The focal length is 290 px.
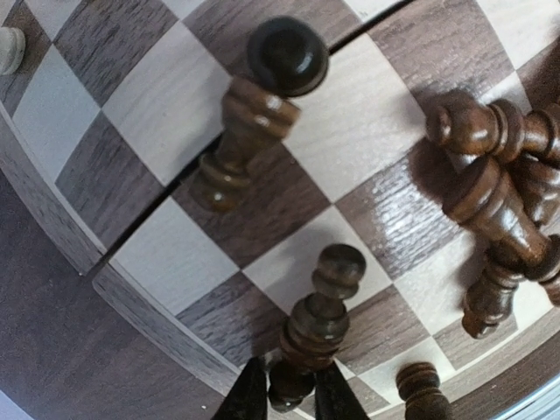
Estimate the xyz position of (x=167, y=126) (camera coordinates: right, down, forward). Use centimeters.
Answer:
(-2.9, -2.2, 6.5)

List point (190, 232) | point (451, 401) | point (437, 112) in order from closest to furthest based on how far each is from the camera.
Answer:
1. point (437, 112)
2. point (190, 232)
3. point (451, 401)

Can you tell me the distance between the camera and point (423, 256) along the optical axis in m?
0.075

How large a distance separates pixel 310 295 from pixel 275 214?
0.88 inches

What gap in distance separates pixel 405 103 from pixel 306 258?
0.046 metres

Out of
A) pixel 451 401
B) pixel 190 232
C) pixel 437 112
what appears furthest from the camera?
pixel 451 401

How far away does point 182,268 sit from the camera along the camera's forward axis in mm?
79

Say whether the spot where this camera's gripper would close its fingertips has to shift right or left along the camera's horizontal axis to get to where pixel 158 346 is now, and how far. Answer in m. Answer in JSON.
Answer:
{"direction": "left", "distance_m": 0.048}

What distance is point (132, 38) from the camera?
2.22 inches

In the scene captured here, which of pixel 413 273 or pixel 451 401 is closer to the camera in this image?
pixel 413 273

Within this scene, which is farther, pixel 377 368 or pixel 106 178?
pixel 377 368

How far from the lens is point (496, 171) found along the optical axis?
0.051 metres

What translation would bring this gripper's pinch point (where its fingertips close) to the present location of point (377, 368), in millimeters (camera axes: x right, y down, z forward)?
(31, 1, 0)

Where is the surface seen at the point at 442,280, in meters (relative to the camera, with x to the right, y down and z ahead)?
(0.046, 0.018, 0.078)

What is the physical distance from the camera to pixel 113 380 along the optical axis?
149 mm

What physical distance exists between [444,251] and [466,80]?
46 mm

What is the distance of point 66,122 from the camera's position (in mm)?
65

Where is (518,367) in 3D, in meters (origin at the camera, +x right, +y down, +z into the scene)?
(0.145, 0.094, 0.131)

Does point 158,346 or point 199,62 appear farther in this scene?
point 158,346

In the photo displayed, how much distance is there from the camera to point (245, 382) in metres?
0.074

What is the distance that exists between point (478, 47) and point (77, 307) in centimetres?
19.6

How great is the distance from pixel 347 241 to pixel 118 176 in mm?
63

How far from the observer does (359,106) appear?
2.41 inches

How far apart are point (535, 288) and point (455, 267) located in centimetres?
4.2

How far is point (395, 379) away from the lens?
0.095 m

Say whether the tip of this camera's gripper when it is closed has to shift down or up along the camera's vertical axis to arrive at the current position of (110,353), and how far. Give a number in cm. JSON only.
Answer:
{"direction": "down", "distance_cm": 2.5}

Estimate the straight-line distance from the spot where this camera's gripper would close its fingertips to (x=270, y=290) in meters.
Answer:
0.035
